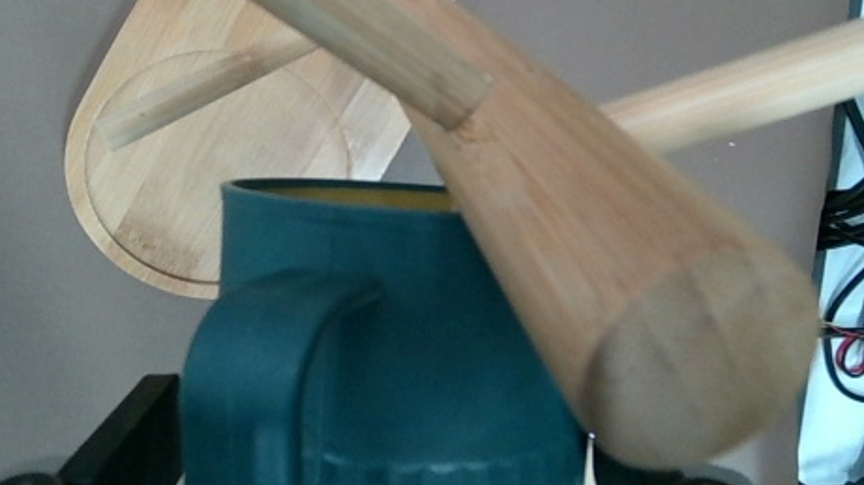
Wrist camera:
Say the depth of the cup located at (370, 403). From where the picture was taken, the cup located at (370, 403) is about 110 millimeters away.
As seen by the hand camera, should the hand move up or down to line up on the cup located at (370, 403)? To line up on the cup located at (370, 403), the camera view shows the gripper should go up.
